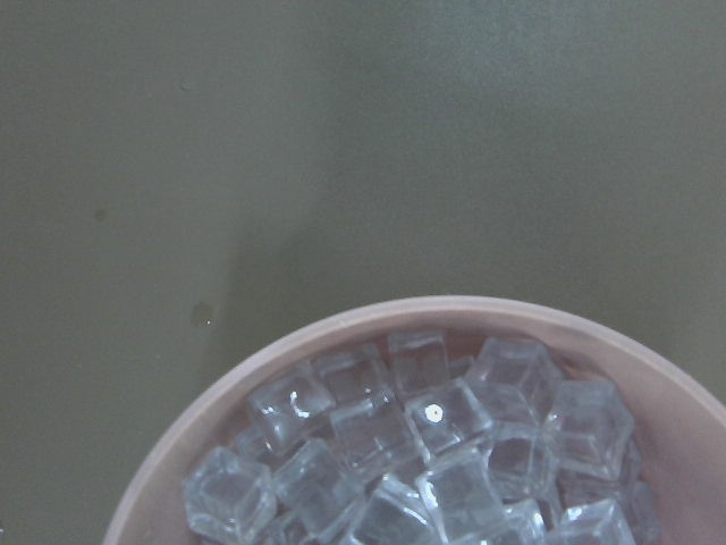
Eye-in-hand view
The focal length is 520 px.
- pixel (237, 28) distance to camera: 9.6 inches
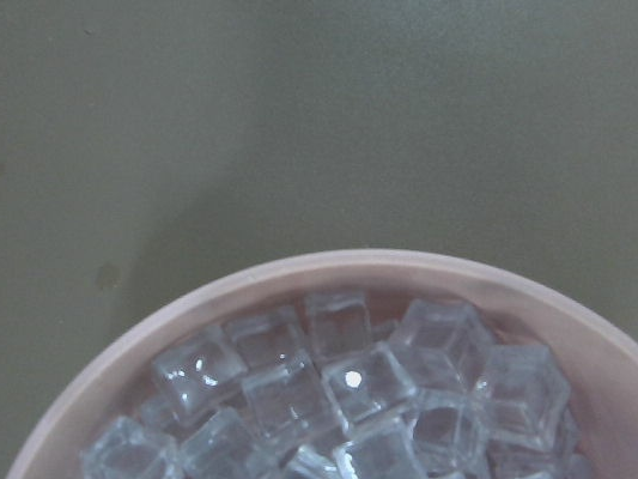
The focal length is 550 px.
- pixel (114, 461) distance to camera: 6.5 inches
